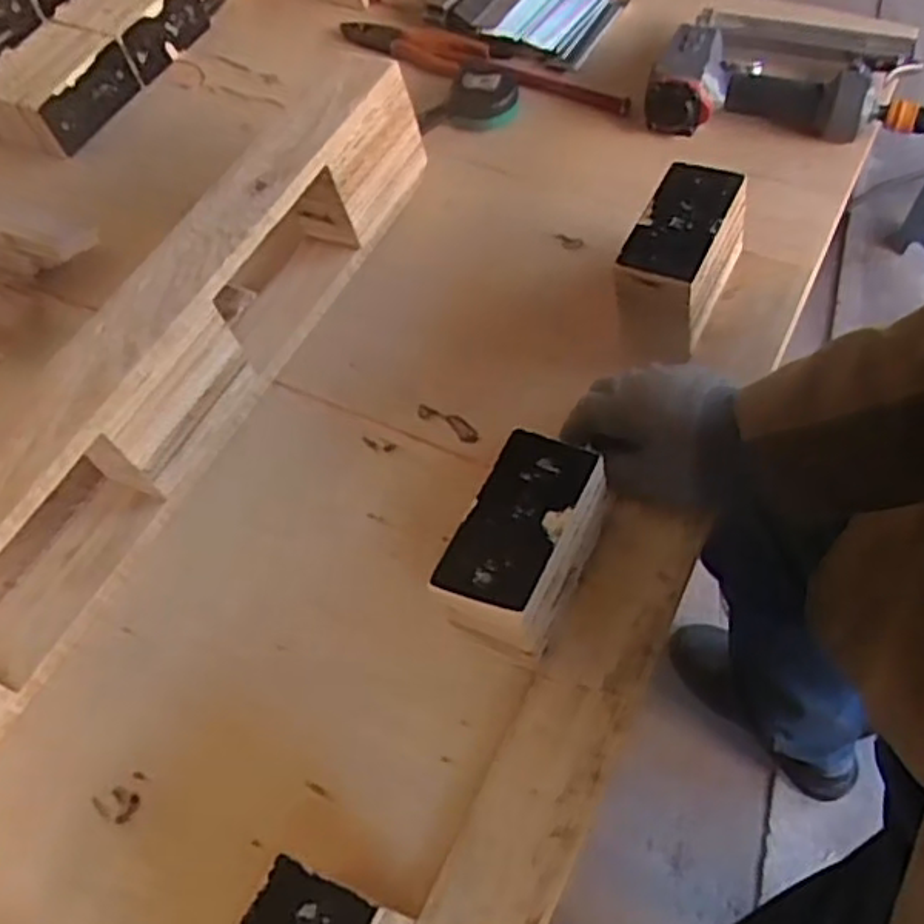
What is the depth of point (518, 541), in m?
0.502
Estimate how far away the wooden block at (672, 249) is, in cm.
66.9
